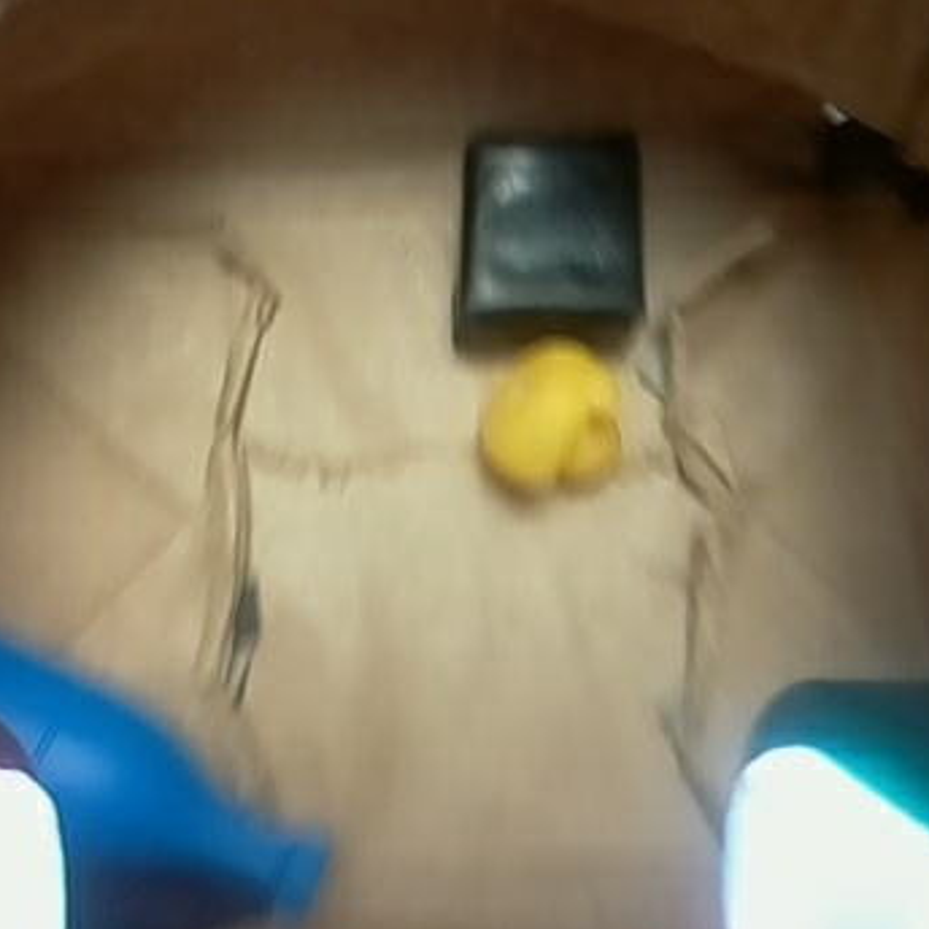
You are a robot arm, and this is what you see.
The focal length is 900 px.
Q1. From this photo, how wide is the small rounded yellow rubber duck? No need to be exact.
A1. 0.03 meters.

